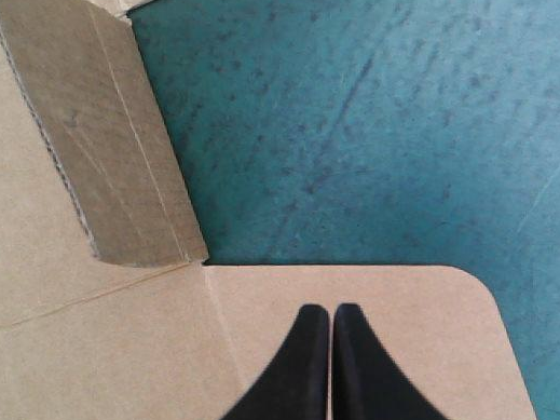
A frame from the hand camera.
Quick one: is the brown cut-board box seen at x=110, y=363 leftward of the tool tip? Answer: yes
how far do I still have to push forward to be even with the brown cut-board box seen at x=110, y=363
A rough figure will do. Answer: The approach-axis offset between the TCP and the brown cut-board box seen at x=110, y=363 is 8 centimeters.
